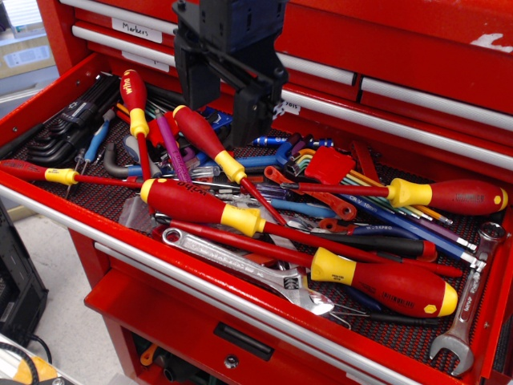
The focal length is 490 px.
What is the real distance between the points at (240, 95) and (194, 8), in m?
0.075
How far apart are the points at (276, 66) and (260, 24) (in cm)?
2.9
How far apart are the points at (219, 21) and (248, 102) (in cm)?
4.7
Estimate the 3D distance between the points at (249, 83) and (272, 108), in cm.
2.5
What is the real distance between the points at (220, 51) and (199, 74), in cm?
5.2
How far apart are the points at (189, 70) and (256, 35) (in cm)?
5.9
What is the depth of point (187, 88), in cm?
33.2
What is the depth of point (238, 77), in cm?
29.7
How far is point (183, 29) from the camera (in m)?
0.316
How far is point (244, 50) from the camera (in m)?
0.284
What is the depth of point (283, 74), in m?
0.272
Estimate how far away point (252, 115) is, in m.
0.288
